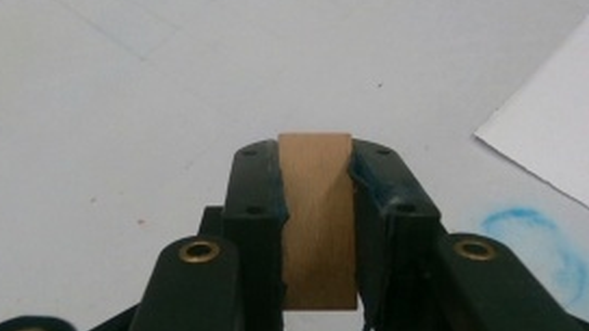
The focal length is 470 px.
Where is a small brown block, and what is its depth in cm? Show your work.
Pixel: (317, 217)
Edge pixels: (314, 132), (320, 309)
Size in pixels = √((320 - 314)² + (309 - 132)²) = 177 px
Actual size ≈ 3.9 cm
Distance from the camera = focal length × actual size / size in pixels = 470 × 3.9 / 177 = 10.4 cm
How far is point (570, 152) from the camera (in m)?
0.216
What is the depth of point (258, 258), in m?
0.084
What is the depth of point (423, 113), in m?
0.237
